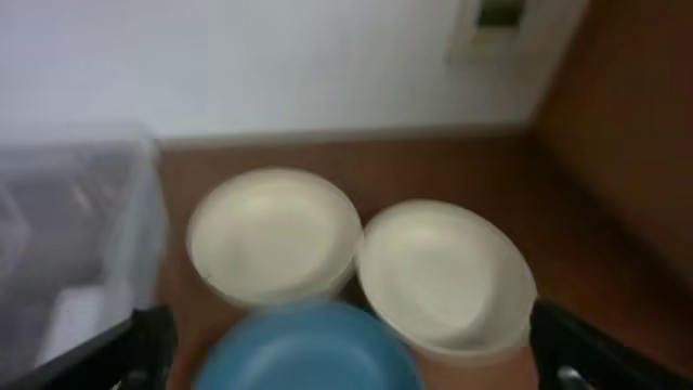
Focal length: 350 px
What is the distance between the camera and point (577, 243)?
Approximately 20.1 inches.
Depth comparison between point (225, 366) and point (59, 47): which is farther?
Point (59, 47) is farther.
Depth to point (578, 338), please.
It's about 2.8 inches away.
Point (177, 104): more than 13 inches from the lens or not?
yes
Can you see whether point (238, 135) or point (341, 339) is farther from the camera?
My answer is point (238, 135).
